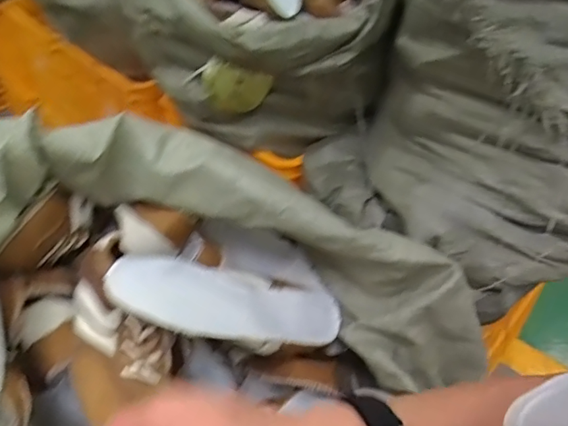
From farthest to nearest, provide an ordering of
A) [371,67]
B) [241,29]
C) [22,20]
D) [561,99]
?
[22,20] > [371,67] > [241,29] > [561,99]

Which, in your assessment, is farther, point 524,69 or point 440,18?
point 440,18

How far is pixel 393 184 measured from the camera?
83.6 cm

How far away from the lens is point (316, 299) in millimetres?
624

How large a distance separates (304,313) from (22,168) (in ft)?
1.117

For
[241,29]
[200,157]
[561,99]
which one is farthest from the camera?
[241,29]

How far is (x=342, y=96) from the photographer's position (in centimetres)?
95.7

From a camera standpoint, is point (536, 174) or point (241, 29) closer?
point (536, 174)

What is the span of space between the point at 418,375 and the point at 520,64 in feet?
1.276

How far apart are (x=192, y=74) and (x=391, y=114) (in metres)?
0.357

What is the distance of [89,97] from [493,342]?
119.8 cm

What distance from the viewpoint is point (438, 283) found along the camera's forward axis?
22.18 inches

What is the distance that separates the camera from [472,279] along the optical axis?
2.526 feet

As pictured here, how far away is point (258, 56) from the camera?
0.791 metres

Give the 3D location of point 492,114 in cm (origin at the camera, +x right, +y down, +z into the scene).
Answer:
(28.9, -13.7, 70.1)

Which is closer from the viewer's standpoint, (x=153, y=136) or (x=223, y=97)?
(x=153, y=136)

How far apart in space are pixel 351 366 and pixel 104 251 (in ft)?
1.198

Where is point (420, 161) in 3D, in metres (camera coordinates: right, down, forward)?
(0.219, -0.082, 0.809)

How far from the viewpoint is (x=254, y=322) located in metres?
0.565

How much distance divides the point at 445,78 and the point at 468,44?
89mm

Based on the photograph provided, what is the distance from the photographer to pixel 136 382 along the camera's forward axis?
19.56 inches

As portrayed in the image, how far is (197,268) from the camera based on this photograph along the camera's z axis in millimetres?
567

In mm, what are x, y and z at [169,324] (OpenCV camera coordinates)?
(-118, 115, 519)
